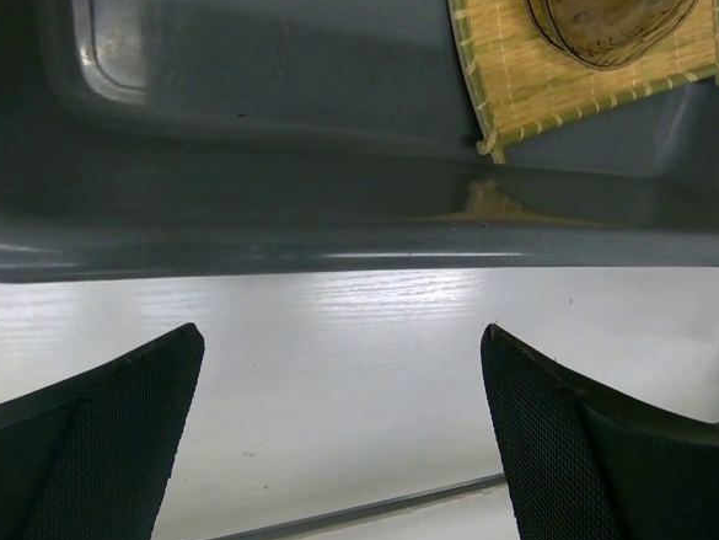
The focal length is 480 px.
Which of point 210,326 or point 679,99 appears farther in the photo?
point 679,99

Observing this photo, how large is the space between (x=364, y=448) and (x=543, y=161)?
0.895 feet

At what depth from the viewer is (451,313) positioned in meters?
0.389

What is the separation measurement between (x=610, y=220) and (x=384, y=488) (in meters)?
0.321

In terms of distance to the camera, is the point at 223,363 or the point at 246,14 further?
the point at 223,363

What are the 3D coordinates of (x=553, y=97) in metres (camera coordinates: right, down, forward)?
(0.132, -0.117, 0.329)

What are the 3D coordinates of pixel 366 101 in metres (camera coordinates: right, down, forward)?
(0.004, -0.103, 0.298)

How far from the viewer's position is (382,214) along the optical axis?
18.7cm

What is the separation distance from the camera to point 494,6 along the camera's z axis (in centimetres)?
29.3

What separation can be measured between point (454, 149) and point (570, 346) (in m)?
0.243

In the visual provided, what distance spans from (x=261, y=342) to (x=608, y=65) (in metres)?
0.290

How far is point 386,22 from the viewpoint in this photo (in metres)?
0.285

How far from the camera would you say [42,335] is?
0.285 m

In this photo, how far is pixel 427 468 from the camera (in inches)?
17.73

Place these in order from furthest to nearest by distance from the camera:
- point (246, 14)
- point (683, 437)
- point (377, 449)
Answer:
point (377, 449) > point (246, 14) > point (683, 437)

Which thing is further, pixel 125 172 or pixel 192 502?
pixel 192 502

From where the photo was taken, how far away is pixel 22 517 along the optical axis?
6.9 cm

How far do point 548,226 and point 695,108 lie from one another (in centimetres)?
27.9

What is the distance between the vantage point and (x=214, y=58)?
10.26 inches

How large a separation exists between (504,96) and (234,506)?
36.8cm

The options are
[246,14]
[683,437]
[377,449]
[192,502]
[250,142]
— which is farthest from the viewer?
[377,449]

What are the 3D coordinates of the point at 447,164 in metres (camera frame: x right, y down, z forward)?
(0.057, -0.069, 0.315)

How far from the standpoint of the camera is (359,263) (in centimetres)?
17.8
